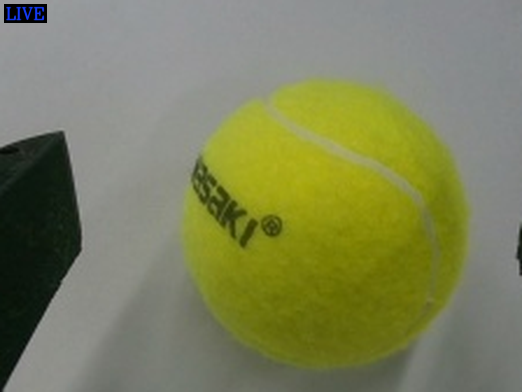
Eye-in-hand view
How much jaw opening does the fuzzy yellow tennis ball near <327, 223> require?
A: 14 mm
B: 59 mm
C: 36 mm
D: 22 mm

B

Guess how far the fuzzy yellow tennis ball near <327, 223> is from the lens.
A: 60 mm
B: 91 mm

B

